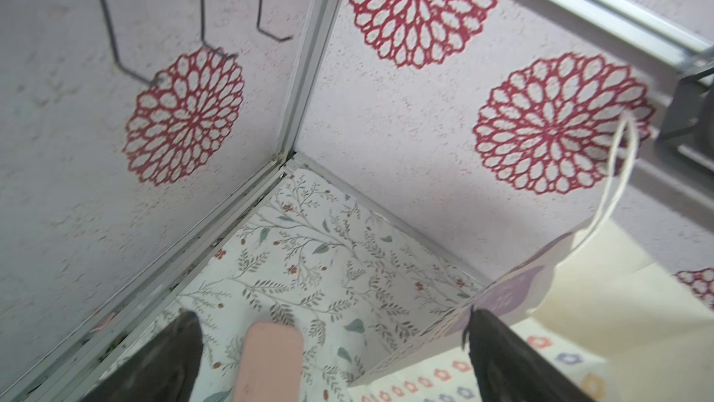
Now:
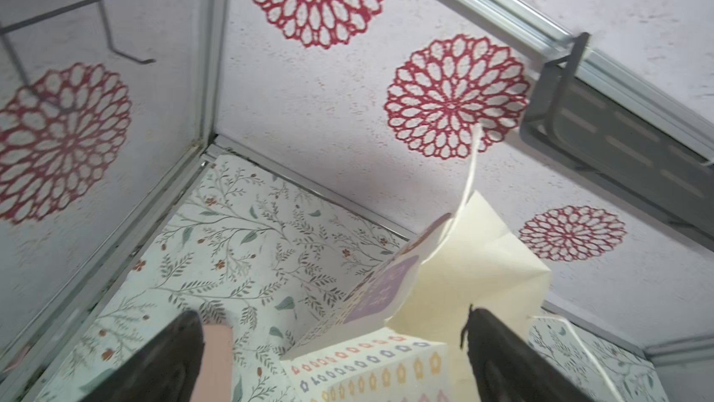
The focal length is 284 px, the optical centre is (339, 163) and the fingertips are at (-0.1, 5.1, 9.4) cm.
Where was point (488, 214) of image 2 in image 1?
[621, 240]
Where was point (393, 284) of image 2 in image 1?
[513, 292]
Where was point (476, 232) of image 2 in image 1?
[604, 261]
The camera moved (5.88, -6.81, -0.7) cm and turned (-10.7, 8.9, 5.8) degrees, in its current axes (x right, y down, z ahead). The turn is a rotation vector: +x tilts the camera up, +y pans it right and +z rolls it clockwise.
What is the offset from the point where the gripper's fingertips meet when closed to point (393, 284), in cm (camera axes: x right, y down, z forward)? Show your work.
Same point in image 1: (513, 292)
Lens distortion: small
Corrected for the turn = (513, 292) rotated by (10.7, -8.9, -5.8) degrees = (457, 212)
Disparity in y = 212 - 284 = -72 px
Pixels from centre = 212 - 163 = 49 px
Depth = (focal length × move down - pixels from centre × move ahead) / disparity = (284 × (-6.81) - 49 × (-0.7)) / (-72) = (-1934.04 - (-34.3)) / (-72) = -1899.74 / (-72) = 26.4 cm
Right of the camera ≈ 5.1 cm
Down from the camera ≈ 10.5 cm
From the fingertips = (right, down, depth) - fingertips = (5.1, 10.5, 26.4) - (-0.1, 5.1, 9.4) = (5.2, 5.4, 17.0) cm
If I closed now, would that point be between the fingertips? no
